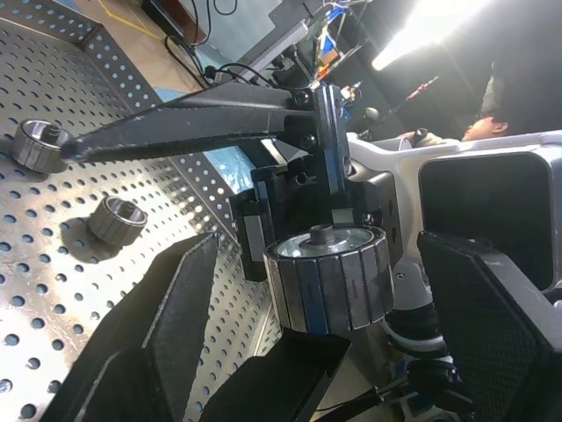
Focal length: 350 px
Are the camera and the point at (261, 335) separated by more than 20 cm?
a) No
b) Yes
b)
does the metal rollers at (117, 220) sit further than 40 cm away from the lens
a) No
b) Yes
a)
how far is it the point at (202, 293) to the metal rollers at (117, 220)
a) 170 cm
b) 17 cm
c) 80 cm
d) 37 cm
b)
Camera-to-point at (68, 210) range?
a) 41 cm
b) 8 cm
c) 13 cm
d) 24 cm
d)
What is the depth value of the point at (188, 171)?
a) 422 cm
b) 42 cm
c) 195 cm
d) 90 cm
b)
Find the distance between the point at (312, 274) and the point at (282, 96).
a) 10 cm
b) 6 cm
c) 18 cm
b)
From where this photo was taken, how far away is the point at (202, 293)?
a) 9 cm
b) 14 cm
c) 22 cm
a)
